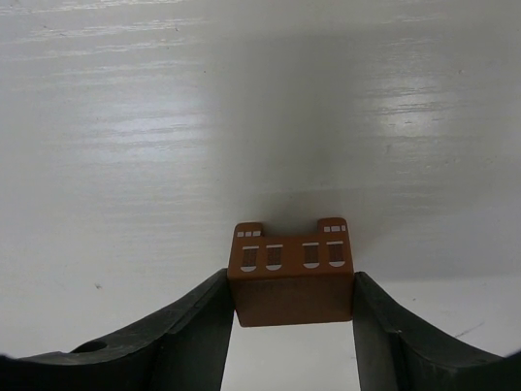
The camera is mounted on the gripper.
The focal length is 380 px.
Ignore everything else; how wide is the notched reddish-brown wood block in centimetres?
4.3 cm.
Depth of the notched reddish-brown wood block from the viewer in centimetres?
13.3 cm.
